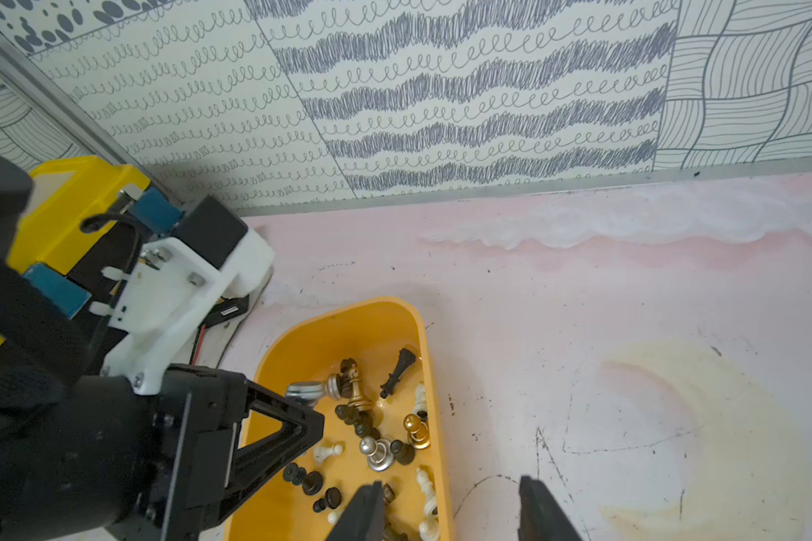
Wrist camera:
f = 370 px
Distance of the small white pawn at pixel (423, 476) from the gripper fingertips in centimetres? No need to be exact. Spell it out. Twenty-two centimetres
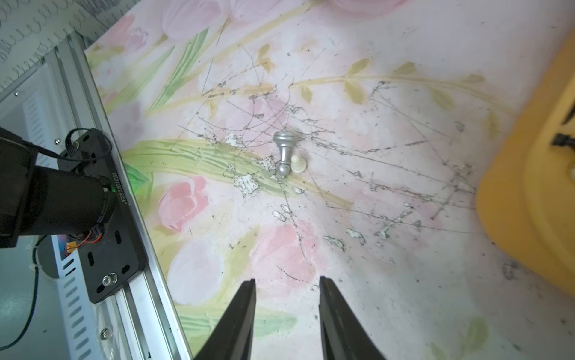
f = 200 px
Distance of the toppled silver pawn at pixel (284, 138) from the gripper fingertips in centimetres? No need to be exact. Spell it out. Thirteen centimetres
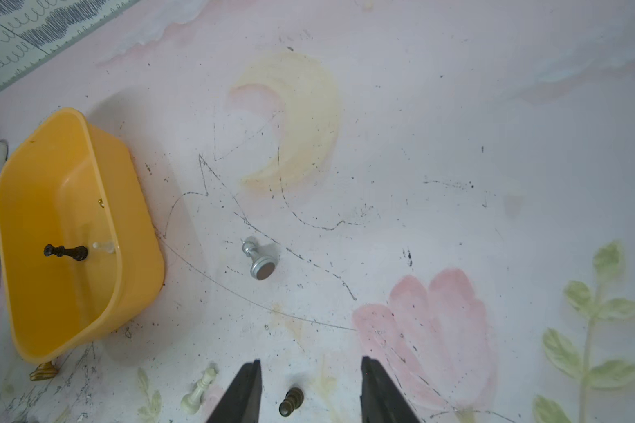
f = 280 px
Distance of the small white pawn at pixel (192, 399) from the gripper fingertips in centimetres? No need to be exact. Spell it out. Twenty-four centimetres
